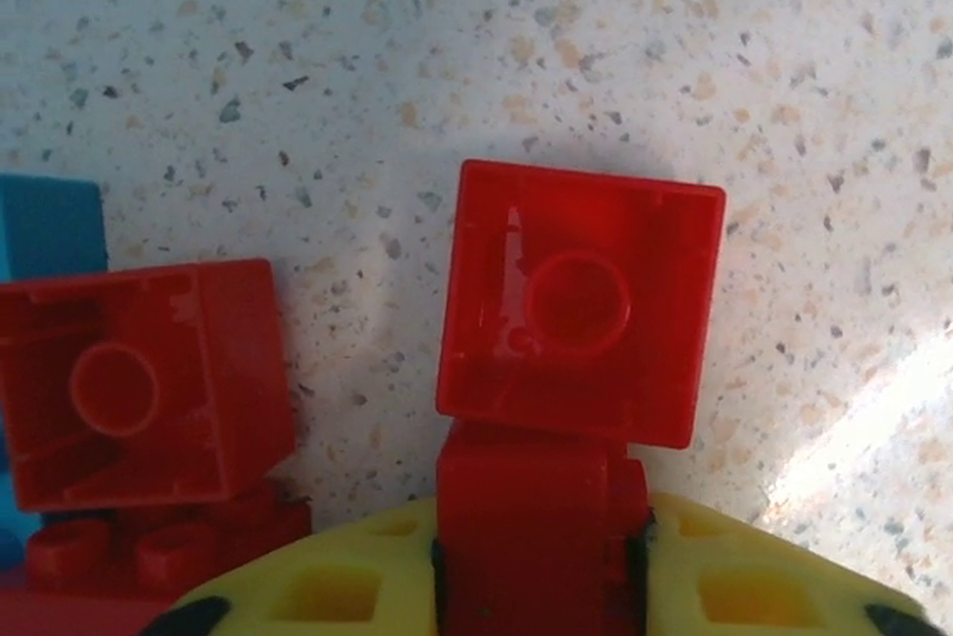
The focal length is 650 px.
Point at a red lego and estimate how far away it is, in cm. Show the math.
Pixel: (146, 397)
Edges: (132, 272), (156, 503)
Size in pixels = sqrt((156 - 132)^2 + (503 - 272)^2) = 232 px
Actual size: about 3.1 cm
Depth = focal length * actual size / size in pixels = 650 * 3.1 / 232 = 8.7 cm
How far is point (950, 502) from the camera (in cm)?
9.9
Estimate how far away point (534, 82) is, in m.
0.100
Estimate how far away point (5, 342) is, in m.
0.085
